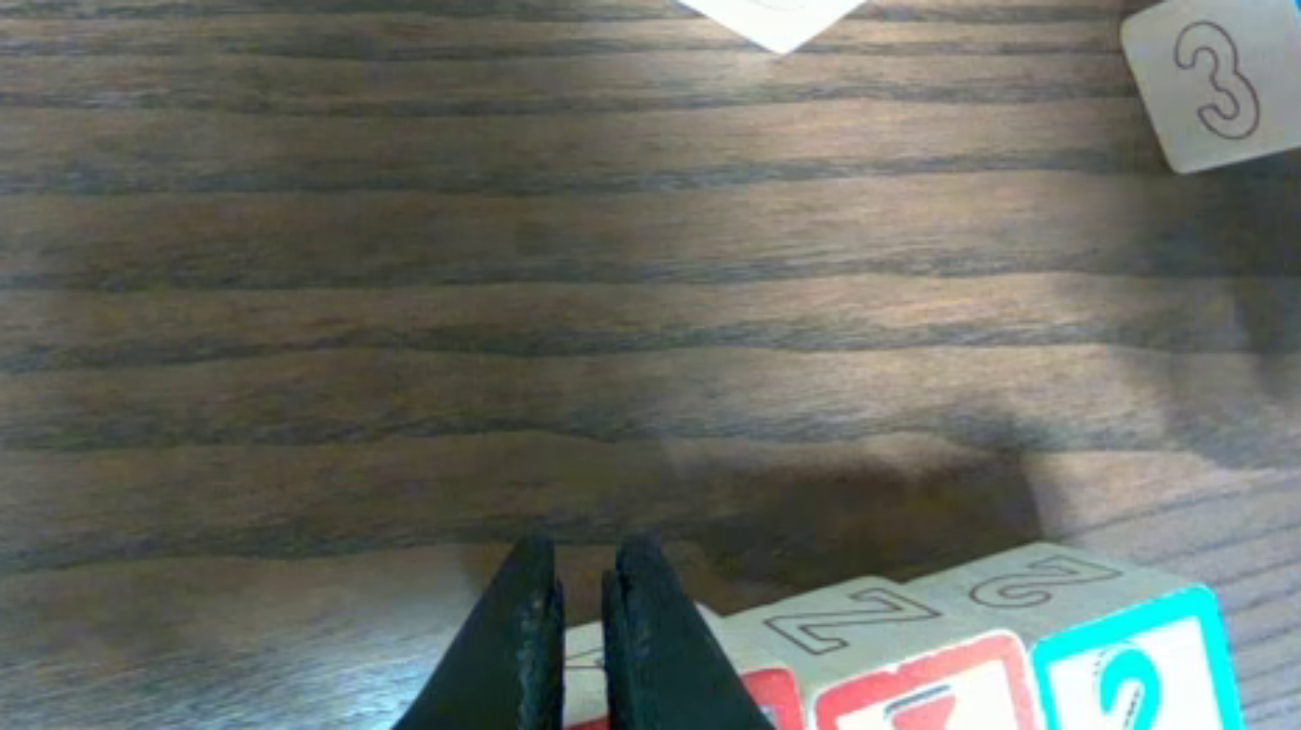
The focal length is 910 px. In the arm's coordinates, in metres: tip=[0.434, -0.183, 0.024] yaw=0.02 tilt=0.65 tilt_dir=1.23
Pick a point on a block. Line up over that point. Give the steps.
Block: pixel (1299, 51)
Going straight down, the gripper lands at: (512, 547)
Error right in the picture ≈ 0.110 m
Error up in the picture ≈ 0.073 m
Picture right, in the arm's axes = (cos(yaw), sin(yaw)) = (cos(0.02), sin(0.02)) = (1.000, 0.020)
Picture up, in the arm's axes = (-sin(yaw), cos(yaw)) = (-0.020, 1.000)
Move = error right * picture right + error up * picture up = 0.110 * (1.000, 0.020) + 0.073 * (-0.020, 1.000) = (0.109, 0.075) m
New position = tip + move = (0.434, -0.183) + (0.109, 0.075) = (0.543, -0.108) m
Length of the move = sqrt(0.109^2 + 0.075^2) = 0.132 m
Lined up to begin with (within 0.02 m)? 0.132 >= 0.02, so no
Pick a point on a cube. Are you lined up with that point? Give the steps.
Cube: pixel (1118, 622)
Going straight down, the gripper lands at: (512, 547)
Error right in the picture ≈ 0.072 m
Error up in the picture ≈ -0.007 m
Picture right, in the arm's axes = (cos(yaw), sin(yaw)) = (cos(0.02), sin(0.02)) = (1.000, 0.020)
Picture up, in the arm's axes = (-sin(yaw), cos(yaw)) = (-0.020, 1.000)
Move = error right * picture right + error up * picture up = 0.072 * (1.000, 0.020) + (-0.007) * (-0.020, 1.000) = (0.072, -0.006) m
New position = tip + move = (0.434, -0.183) + (0.072, -0.006) = (0.506, -0.189) m
Length of the move = sqrt(0.072^2 + (-0.006)^2) = 0.072 m
Lined up (within 0.02 m)? 0.072 >= 0.02, so no
